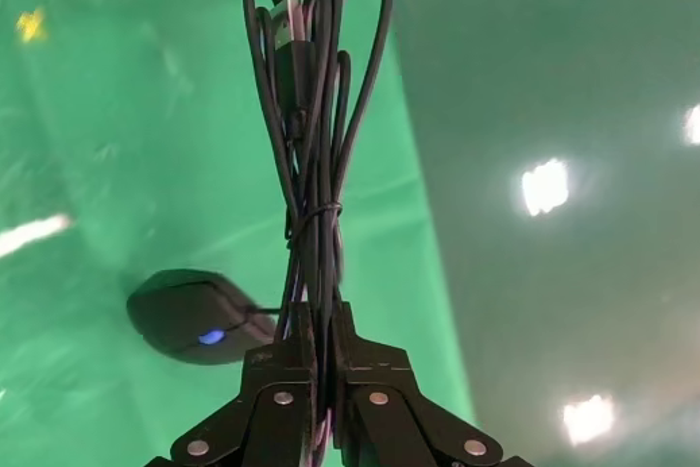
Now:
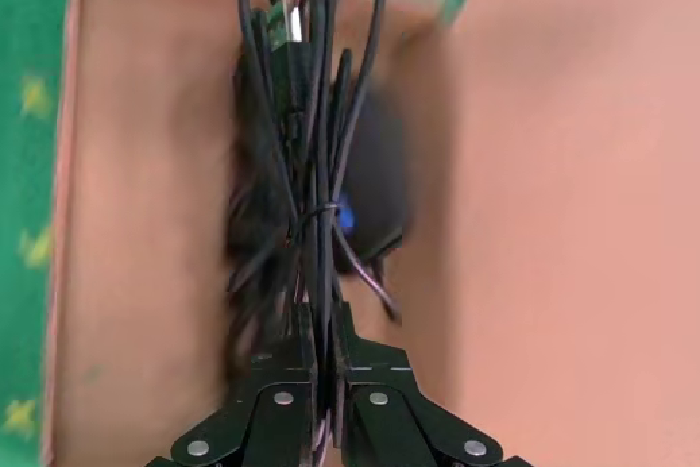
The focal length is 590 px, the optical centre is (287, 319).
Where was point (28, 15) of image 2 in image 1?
out of view
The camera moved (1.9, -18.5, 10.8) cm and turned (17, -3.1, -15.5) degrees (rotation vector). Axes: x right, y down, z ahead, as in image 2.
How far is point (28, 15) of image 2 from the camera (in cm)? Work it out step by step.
In image 1: out of view, so can't triangulate
Depth by eye ≈ 26.4 cm
